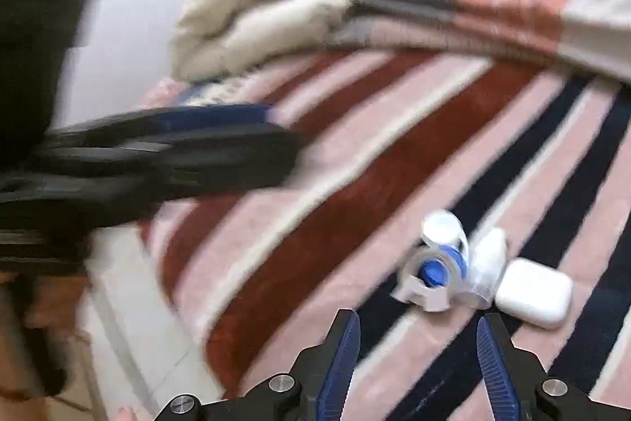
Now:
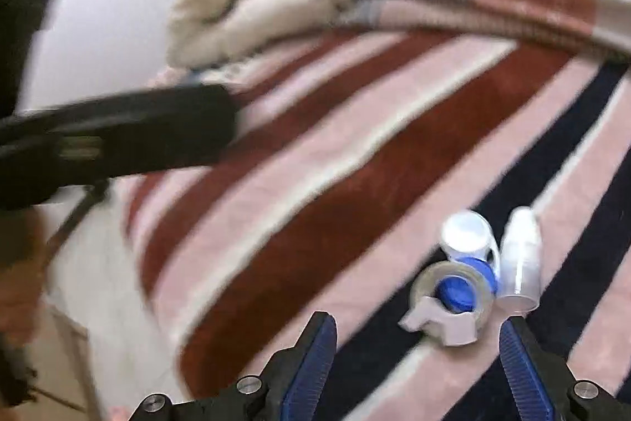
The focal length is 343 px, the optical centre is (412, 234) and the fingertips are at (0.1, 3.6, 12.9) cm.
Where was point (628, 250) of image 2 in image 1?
[574, 240]
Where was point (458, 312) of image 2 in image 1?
[435, 287]
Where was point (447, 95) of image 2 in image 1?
[430, 112]
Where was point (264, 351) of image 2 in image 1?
[282, 328]
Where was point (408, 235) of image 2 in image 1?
[396, 230]
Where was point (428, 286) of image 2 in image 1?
[412, 268]
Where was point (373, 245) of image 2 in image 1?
[368, 240]
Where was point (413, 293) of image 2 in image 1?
[400, 273]
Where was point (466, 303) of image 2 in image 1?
[441, 280]
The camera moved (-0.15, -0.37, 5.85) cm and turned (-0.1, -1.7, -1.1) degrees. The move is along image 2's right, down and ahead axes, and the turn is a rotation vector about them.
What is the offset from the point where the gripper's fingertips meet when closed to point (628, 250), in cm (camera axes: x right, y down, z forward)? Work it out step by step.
Match in image 1: (574, 240)
Lens distortion: too large to triangulate
Depth: about 18.3 cm
Right of the camera: about 13.5 cm
Down from the camera: about 1.1 cm
Offset = (right, down, depth) - fingertips = (13.5, 1.1, 18.3) - (0.1, 3.6, 12.9) = (13.4, -2.5, 5.4) cm
Between the fingers? no
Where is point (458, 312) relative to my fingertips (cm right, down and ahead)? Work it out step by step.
Match in image 1: (435, 287)
Lens distortion: small
Corrected for the turn = (435, 287) rotated by (0.1, 1.7, 1.1) degrees = (444, 287)
Parallax in y = 287 - 312 = -25 px
Pixels from centre = 287 - 234 = 53 px
Depth = (focal length * move down - pixels from centre * move ahead) / parallax = (343 * (-0.37) - 53 * 5.85) / (-25) = (-126.91 - 310.05) / (-25) = -436.96 / (-25) = 17.5 cm
Right of the camera = (x - centre x) * depth / focal length = (458 - 412) * 17.5 / 343 = 2.3 cm
Down from the camera = (y - centre y) * depth / focal length = (312 - 234) * 17.5 / 343 = 4.0 cm
Offset = (right, down, depth) - fingertips = (2.3, 4.0, 17.5) - (0.1, 3.6, 12.9) = (2.2, 0.4, 4.6) cm
Between the fingers? no
